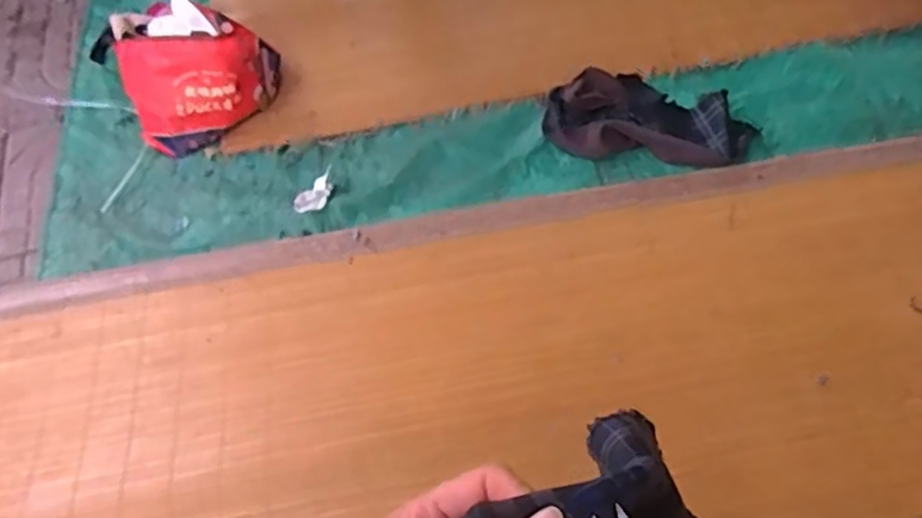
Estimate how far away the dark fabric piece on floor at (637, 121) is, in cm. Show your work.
Edges: (546, 97), (758, 135)
Real size ~ 37.1 cm
Size in the image = sqrt((758 - 546)**2 + (135 - 97)**2) = 215 px
Focal length ~ 730 px
Depth = focal length * real size / size in the image = 730 * 37.1 / 215 = 126.0 cm
